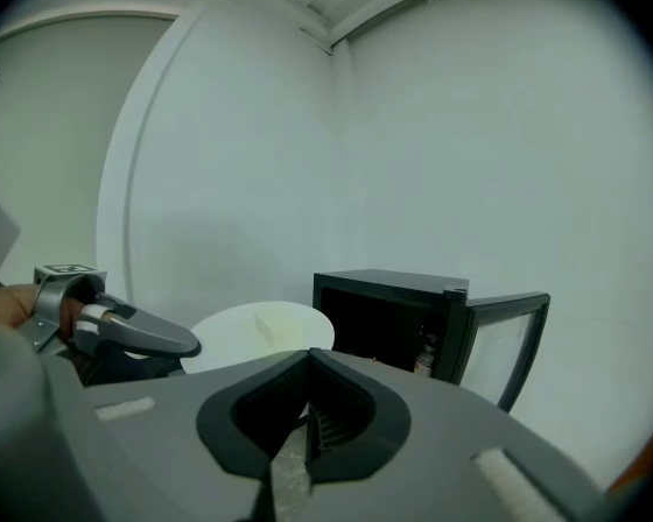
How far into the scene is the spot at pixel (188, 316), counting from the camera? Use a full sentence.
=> The camera is separated from the spot at pixel (188, 316) by 49.7 centimetres.
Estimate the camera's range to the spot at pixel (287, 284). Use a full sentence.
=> The spot at pixel (287, 284) has a depth from the camera of 76.9 centimetres.
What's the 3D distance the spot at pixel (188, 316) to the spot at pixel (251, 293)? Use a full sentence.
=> As the crow flies, the spot at pixel (188, 316) to the spot at pixel (251, 293) is 25.3 centimetres.
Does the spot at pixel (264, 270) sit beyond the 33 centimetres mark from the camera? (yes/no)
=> Yes
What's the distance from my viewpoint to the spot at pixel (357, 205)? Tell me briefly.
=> The spot at pixel (357, 205) sits 89.6 centimetres from the camera.
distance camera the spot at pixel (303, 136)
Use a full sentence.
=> The spot at pixel (303, 136) lies at roughly 78.3 centimetres from the camera.
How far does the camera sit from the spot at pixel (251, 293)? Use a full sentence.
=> The estimated depth of the spot at pixel (251, 293) from the camera is 65.8 centimetres.
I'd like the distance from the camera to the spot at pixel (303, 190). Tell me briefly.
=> The spot at pixel (303, 190) sits 80.3 centimetres from the camera.
